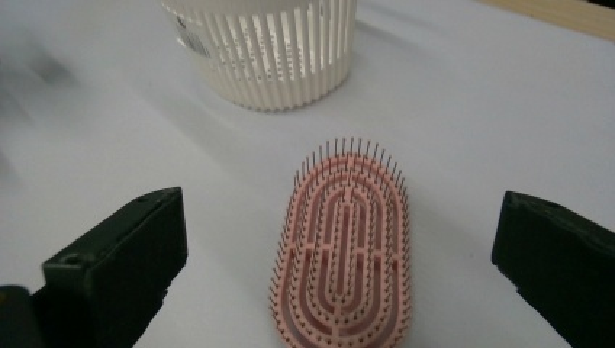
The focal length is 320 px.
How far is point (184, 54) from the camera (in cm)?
30.3
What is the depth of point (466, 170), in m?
0.207
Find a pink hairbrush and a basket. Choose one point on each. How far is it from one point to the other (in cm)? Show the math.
Pink hairbrush: pixel (340, 286), depth ≈ 16.7 cm
Basket: pixel (270, 47), depth ≈ 19.6 cm
Gap in the image plane ≈ 14.5 cm
Depth gap = 19.6 - 16.7 = 2.9 cm
Straight-line distance = √(gap in the image plane² + depth gap²) = √(14.5² + 2.9²) = 14.8 cm
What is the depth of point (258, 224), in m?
0.198
